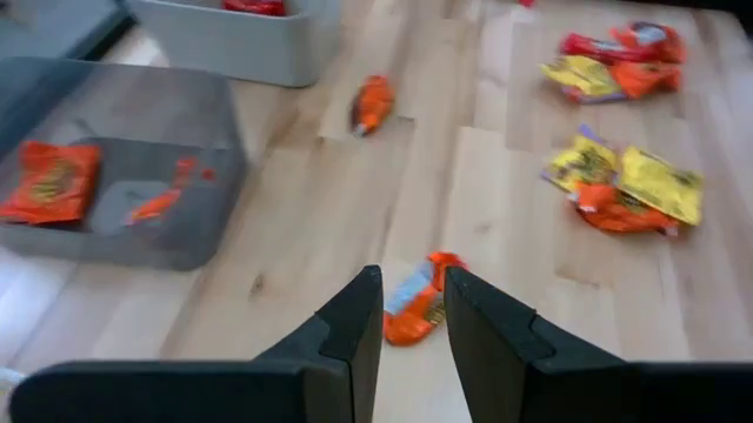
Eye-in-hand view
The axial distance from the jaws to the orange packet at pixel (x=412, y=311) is 0.12 m.
